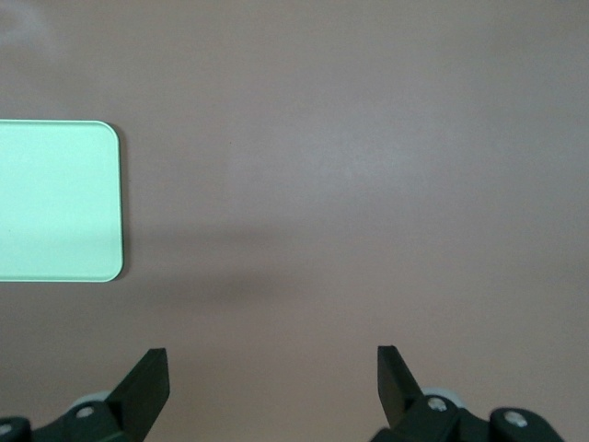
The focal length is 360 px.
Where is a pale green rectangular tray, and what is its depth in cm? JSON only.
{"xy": [60, 169], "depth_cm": 58.3}
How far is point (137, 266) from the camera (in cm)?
60.0
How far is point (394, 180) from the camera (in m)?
0.590
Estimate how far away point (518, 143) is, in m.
0.585
